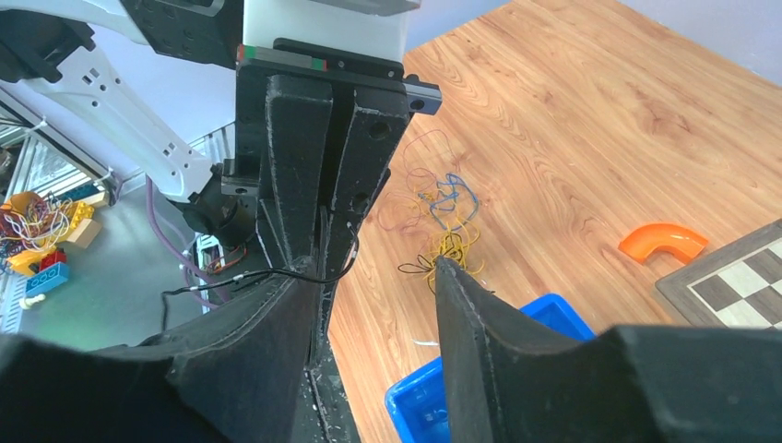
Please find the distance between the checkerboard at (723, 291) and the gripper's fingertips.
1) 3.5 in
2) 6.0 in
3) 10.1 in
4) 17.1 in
4
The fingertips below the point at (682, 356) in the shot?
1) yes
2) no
2
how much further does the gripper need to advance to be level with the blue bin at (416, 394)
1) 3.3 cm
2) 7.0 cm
1
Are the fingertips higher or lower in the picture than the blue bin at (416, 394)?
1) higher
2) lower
1
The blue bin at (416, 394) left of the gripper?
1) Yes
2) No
2
